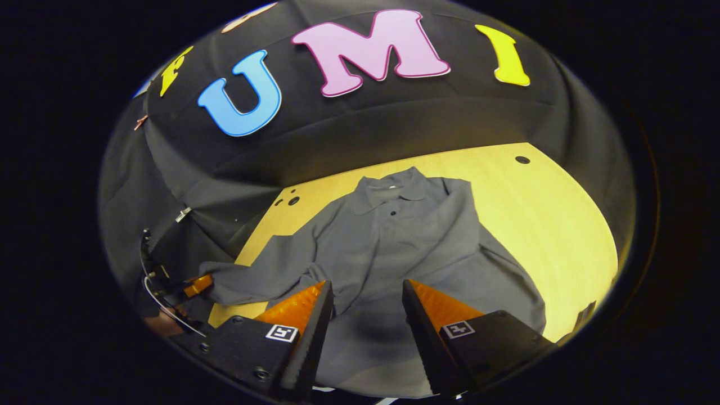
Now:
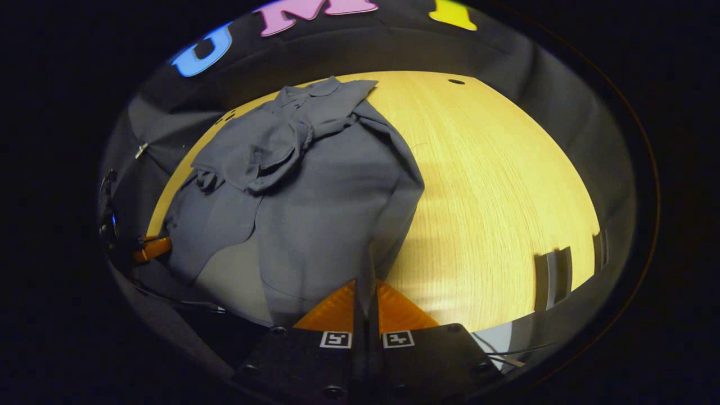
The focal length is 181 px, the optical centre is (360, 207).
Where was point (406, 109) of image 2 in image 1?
[509, 224]
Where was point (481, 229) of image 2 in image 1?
[555, 322]
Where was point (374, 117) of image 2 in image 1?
[499, 249]
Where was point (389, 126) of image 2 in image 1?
[515, 263]
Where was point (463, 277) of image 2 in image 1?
out of view
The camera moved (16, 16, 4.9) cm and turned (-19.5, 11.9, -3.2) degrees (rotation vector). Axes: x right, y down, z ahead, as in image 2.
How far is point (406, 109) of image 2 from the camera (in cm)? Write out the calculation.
In image 1: (509, 224)
Lens distortion: too large to triangulate
Estimated depth ≈ 29.1 cm
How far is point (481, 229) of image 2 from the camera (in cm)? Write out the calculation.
In image 1: (555, 322)
Lens distortion: too large to triangulate
Estimated depth ≈ 15.6 cm
